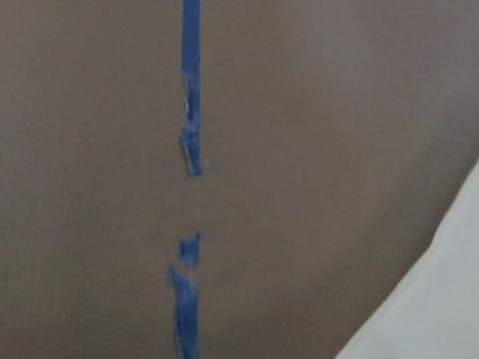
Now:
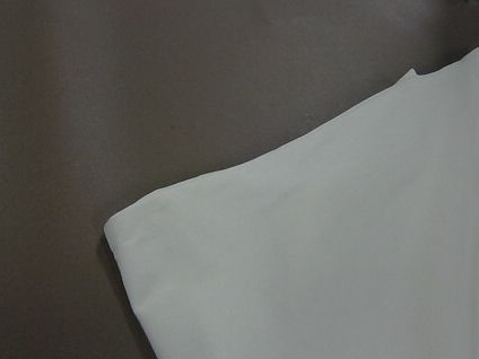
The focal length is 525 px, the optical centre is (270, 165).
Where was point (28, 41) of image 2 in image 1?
out of view
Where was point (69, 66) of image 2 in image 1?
out of view
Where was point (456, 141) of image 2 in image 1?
out of view
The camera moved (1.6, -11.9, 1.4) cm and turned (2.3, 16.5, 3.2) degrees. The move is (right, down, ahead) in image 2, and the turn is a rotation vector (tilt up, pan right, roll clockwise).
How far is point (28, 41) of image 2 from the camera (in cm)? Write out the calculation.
Match in image 1: out of view, so can't triangulate
Depth by eye ≈ 33.5 cm
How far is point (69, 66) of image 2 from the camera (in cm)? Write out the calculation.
Match in image 1: out of view, so can't triangulate
Depth by eye ≈ 33.0 cm
